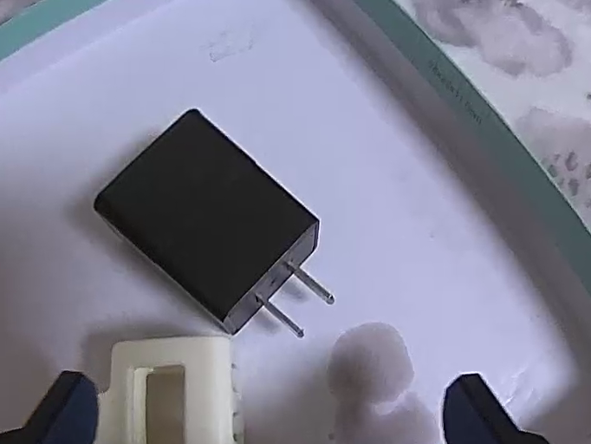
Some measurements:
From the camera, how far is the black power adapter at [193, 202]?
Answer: 143 millimetres
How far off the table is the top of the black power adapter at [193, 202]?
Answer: 31 millimetres
